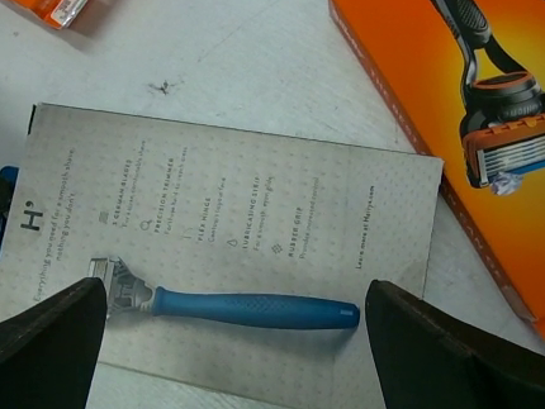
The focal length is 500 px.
Input: How far does the camera sit from the surface at 185,315? Use a full sentence.
Output: Seen from the camera, the surface at 185,315 lies at a depth of 209 millimeters.
Input: Find the distance between the surface at 112,14 and the camera. Use a full sentence.
Output: In camera coordinates, the surface at 112,14 has a depth of 289 millimeters.
Input: If I drew a straight line from the surface at 513,79 to the surface at 112,14, how long would it be? Use a full sentence.
Output: The distance from the surface at 513,79 to the surface at 112,14 is 216 millimeters.
Input: Which is closer: the surface at 10,0, the surface at 513,79? Use a full sentence.
Output: The nearer to the camera, of the surface at 10,0 and the surface at 513,79, is the surface at 513,79.
Input: distance from camera to the surface at 519,385? Use a full sentence.
Output: The distance from the camera to the surface at 519,385 comes out to 70 millimeters.
Input: For the surface at 361,34 and the surface at 516,374, which is farther from the camera? Use a full sentence.
Output: In this photo, of the surface at 361,34 and the surface at 516,374, the more distant one is the surface at 361,34.
Input: Estimate the real-world distance between the surface at 361,34 and the surface at 185,315. Use a full sentence.
Output: A string stretched from the surface at 361,34 to the surface at 185,315 would measure 150 millimeters.
